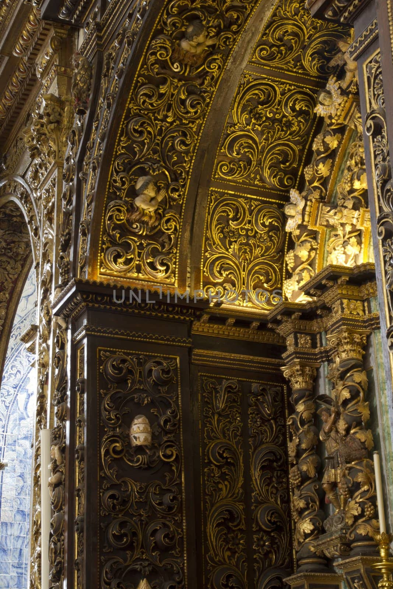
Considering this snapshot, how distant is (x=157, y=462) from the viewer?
6.08 m

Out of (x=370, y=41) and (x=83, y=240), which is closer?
(x=370, y=41)

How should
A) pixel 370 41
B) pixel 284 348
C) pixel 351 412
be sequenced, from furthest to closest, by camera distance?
pixel 284 348 → pixel 351 412 → pixel 370 41

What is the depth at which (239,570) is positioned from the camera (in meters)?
6.25

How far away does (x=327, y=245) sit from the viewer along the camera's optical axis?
21.9 feet

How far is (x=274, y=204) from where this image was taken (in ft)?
23.3

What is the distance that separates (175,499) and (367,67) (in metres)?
3.47

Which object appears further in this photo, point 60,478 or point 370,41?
point 60,478

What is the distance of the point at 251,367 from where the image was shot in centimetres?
681

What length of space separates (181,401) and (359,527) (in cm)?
151

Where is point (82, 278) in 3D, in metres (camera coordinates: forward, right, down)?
(6.27, -0.78, -0.11)

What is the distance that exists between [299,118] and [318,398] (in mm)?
2162

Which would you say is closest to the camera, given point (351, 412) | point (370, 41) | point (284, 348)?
point (370, 41)

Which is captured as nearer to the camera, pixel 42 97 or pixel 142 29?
pixel 142 29

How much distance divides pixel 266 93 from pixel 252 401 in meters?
2.27

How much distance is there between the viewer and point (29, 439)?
1259 centimetres

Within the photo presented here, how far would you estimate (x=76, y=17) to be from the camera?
7652mm

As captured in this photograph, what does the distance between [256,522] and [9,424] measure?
22.5 feet

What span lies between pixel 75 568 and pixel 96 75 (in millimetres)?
3535

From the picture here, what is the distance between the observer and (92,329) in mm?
6242

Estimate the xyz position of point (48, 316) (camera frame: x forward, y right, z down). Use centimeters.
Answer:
(720, -115, 17)

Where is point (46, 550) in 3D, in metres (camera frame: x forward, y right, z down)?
(5.93, -0.97, 1.65)

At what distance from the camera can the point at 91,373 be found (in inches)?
242
